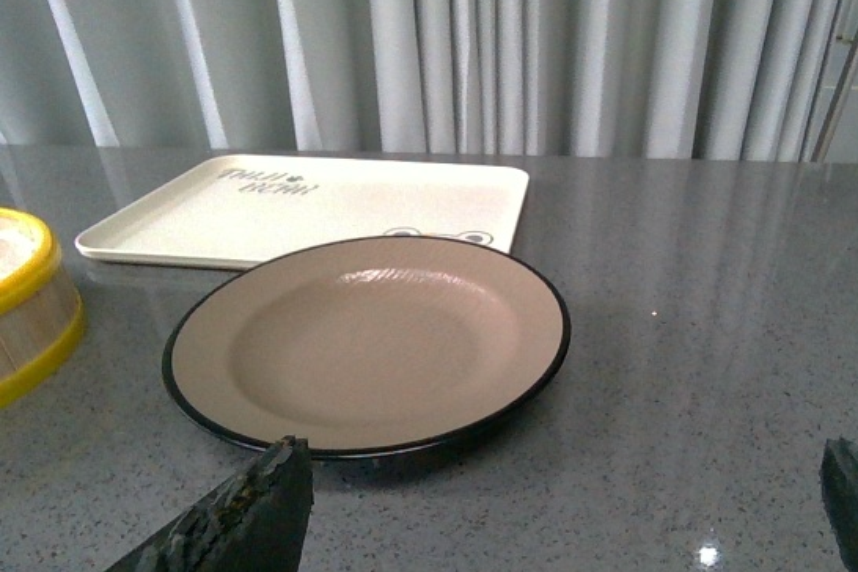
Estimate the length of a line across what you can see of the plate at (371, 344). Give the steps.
Physical size ≈ 21.6 cm
Edge pixels: (166, 344), (568, 349)
Apparent size = √((568 - 166)² + (349 - 344)²) = 402 px
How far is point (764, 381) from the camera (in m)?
0.390
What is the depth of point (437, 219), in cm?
60.7
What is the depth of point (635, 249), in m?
0.554
